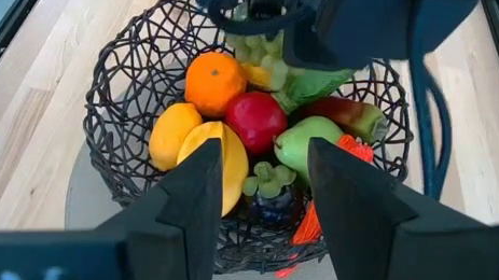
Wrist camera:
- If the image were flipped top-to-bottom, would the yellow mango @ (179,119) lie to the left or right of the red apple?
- Left
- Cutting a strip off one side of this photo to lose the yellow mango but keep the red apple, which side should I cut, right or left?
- Left
